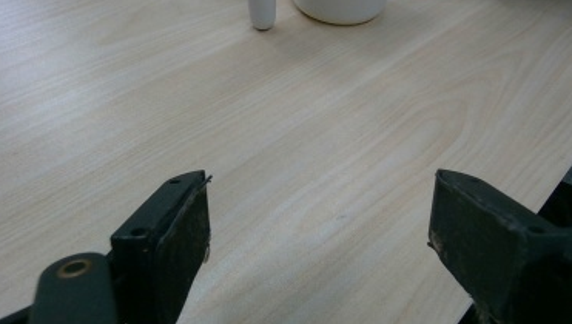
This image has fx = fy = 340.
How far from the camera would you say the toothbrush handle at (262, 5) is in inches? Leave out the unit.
8.3
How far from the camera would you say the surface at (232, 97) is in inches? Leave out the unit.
7.4
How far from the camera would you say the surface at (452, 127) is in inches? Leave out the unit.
7.1
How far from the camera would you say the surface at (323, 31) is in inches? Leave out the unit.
9.1
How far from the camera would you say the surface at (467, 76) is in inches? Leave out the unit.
8.2
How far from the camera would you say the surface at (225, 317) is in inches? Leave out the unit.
4.7
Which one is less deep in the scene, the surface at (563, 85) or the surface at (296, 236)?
surface at (296, 236)
